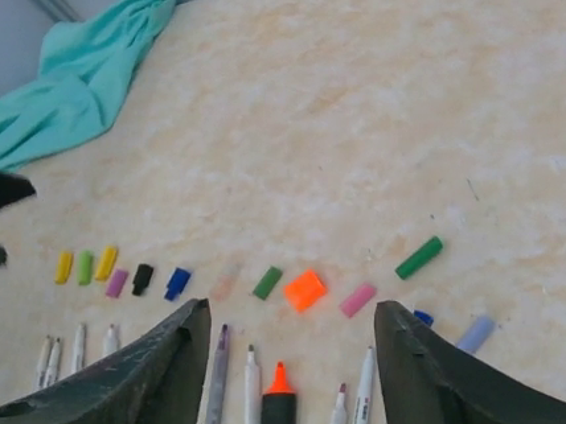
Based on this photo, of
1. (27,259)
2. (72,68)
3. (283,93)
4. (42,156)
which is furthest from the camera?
(72,68)

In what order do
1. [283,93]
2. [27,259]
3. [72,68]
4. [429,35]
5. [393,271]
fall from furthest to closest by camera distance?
1. [72,68]
2. [27,259]
3. [283,93]
4. [429,35]
5. [393,271]

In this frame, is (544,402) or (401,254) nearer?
(544,402)

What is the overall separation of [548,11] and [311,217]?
11.63 inches

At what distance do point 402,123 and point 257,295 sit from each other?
0.212 m

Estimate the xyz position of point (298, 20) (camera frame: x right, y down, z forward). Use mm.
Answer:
(20, -243, 669)

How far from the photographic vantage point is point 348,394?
14.86 inches

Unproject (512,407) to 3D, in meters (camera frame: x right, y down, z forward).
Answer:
(0.030, 0.026, 0.066)

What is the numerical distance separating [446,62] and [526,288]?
0.828ft

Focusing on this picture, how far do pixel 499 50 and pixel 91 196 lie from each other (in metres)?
0.508

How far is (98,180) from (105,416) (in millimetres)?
666

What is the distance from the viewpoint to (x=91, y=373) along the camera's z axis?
0.297ft

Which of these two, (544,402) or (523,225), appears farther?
(523,225)

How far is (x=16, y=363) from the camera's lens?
0.577 m

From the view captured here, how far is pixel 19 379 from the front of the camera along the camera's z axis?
1.843 feet

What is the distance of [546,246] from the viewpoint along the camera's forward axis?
36.5 centimetres

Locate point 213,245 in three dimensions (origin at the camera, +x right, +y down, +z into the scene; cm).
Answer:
(-7.0, 3.4, 52.8)

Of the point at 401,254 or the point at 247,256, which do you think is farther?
the point at 247,256

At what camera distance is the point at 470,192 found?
41.9cm

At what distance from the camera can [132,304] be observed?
1.765 feet

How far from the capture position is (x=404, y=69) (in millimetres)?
531

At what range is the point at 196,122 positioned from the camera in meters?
0.657

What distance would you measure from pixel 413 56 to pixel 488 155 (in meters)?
0.159
